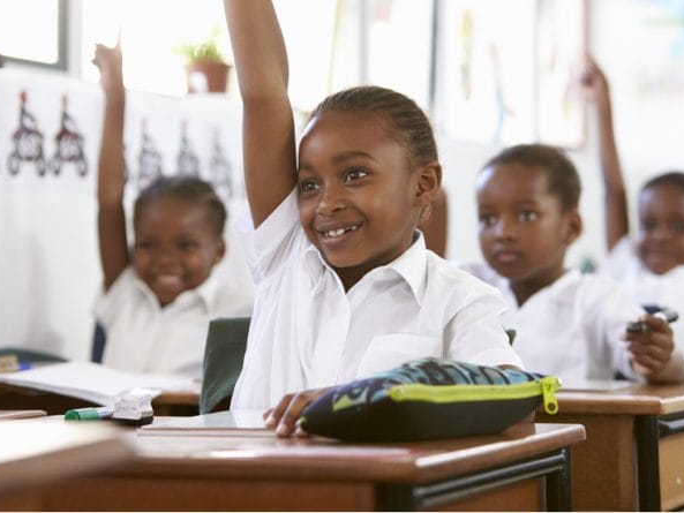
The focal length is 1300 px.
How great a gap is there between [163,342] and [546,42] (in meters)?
3.71

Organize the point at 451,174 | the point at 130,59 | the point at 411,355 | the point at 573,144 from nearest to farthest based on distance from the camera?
the point at 411,355, the point at 130,59, the point at 451,174, the point at 573,144

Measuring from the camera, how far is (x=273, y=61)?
214cm

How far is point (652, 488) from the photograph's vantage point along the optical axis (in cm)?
224

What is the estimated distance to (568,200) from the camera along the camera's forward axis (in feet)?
11.0

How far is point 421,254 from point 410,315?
116 millimetres

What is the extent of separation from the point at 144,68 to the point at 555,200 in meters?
1.63

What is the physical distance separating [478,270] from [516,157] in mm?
326

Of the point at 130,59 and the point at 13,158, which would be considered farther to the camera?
the point at 130,59

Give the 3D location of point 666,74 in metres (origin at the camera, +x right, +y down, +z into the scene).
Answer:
(1.70, -0.96, 6.82)

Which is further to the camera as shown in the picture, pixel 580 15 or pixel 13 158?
pixel 580 15

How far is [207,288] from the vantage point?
11.7 ft

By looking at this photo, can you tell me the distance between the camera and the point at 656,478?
2.25m

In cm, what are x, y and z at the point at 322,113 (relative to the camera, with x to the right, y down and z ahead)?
(-3, -23, 206)

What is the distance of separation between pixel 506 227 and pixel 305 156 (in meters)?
1.29

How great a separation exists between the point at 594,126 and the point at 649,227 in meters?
2.40

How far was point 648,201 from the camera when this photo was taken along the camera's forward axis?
4.60m

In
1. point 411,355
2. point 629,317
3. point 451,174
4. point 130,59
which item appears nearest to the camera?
point 411,355

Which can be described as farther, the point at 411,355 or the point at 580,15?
the point at 580,15

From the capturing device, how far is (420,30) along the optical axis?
5736mm

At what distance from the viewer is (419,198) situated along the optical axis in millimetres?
2137

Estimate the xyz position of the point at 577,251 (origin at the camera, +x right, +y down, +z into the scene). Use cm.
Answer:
(119, -2, 658)

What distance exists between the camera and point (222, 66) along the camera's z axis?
4330 mm
